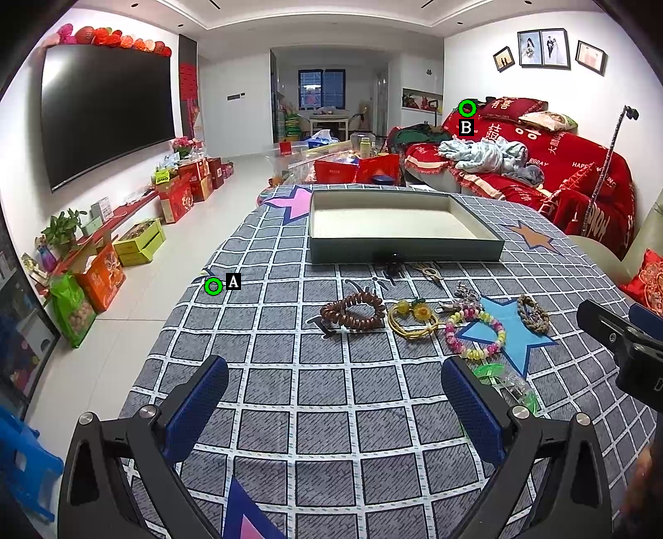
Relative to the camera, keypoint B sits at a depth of 7 feet.
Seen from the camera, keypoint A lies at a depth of 1 foot.
